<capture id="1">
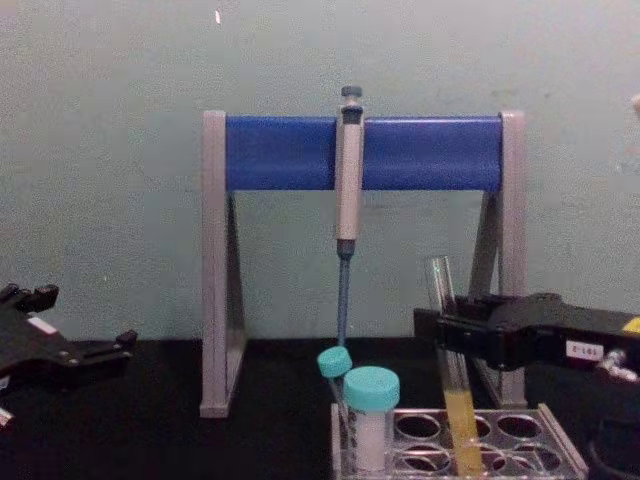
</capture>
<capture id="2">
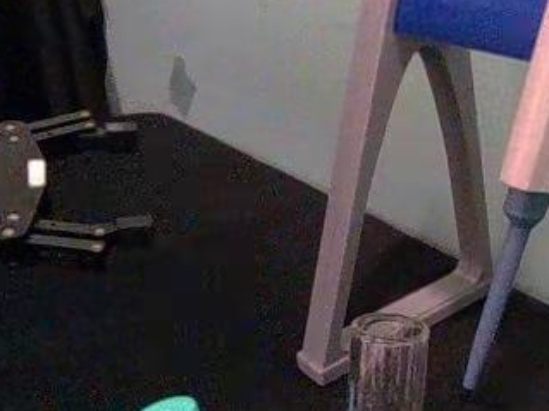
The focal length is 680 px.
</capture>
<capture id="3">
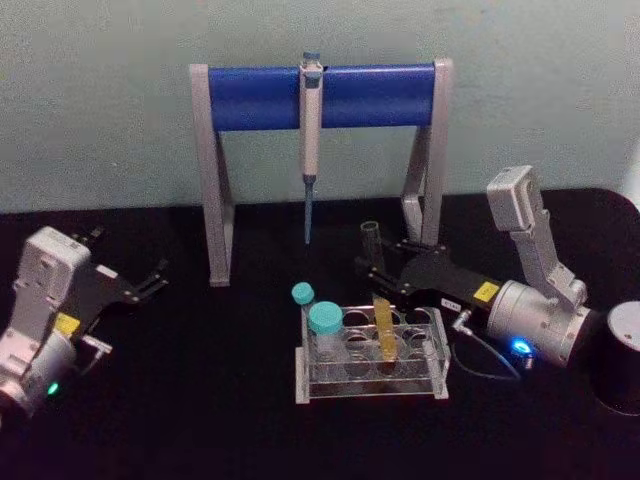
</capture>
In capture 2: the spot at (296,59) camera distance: 63.1 cm
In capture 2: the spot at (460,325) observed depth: 44.3 cm
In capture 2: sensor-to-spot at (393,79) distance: 35.3 cm
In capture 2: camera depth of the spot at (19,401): 41.7 cm
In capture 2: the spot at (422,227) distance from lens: 55.2 cm
